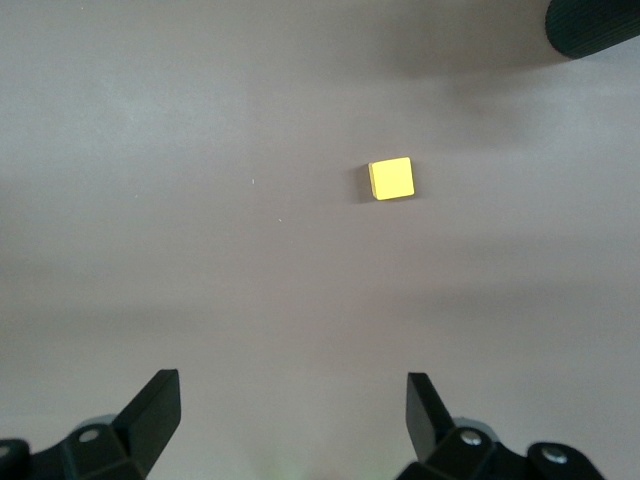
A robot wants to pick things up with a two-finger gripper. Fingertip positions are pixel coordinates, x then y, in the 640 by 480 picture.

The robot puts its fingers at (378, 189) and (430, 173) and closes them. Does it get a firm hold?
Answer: No

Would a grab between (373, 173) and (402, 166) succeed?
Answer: No

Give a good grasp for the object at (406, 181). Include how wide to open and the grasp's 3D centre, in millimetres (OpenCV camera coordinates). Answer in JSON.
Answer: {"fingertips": [[364, 182], [414, 173]], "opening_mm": 70, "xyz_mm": [92, -88, 534]}

